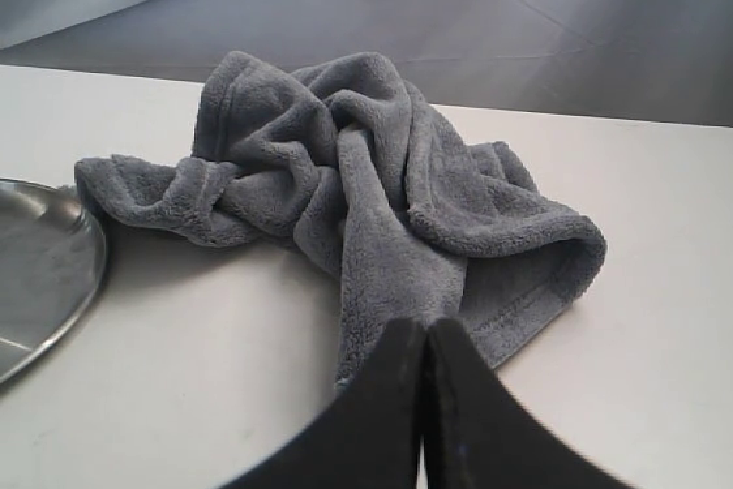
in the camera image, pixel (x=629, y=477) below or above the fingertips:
below
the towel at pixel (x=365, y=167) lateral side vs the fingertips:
left
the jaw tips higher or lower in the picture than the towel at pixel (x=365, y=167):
lower
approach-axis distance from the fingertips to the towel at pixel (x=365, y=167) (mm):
196
